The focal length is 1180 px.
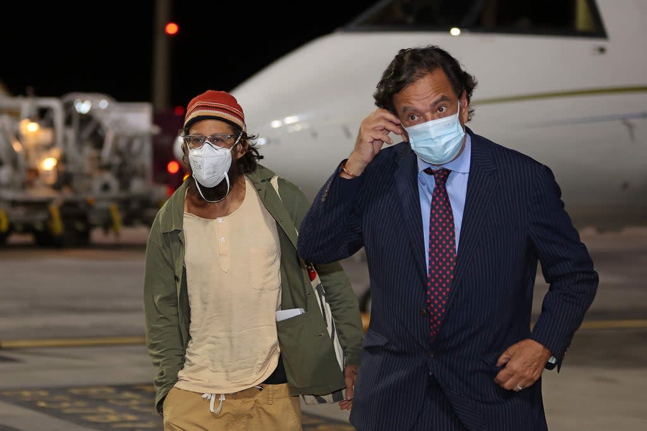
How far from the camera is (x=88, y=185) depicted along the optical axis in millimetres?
22641

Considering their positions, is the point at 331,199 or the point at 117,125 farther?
the point at 117,125

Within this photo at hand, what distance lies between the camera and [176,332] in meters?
4.00

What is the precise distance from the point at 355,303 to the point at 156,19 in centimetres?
2257

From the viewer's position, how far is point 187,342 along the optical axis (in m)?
4.03

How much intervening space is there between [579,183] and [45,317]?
571 centimetres

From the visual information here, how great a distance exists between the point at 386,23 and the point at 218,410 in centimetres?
529

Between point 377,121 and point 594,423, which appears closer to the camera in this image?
point 377,121

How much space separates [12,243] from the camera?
79.9 feet

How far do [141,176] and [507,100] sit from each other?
53.2 feet

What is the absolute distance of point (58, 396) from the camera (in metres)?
7.45

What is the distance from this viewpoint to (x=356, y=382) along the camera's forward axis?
3510 mm

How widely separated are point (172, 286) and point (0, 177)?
1884 cm

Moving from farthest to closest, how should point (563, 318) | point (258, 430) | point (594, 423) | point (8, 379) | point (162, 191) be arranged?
point (162, 191), point (8, 379), point (594, 423), point (258, 430), point (563, 318)

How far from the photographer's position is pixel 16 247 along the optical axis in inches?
905

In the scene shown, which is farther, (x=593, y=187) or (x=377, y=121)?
(x=593, y=187)

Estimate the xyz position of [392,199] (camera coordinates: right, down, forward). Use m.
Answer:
(0.19, -0.05, 3.35)

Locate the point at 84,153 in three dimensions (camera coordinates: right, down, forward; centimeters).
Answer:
(-472, -122, 2334)

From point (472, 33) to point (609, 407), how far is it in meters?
2.95

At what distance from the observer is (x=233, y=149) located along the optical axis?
13.2 ft

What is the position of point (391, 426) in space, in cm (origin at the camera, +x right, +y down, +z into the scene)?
(19, 59, 330)

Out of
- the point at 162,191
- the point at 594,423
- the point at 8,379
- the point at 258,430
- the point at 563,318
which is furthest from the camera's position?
the point at 162,191

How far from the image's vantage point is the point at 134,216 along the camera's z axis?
23.0m
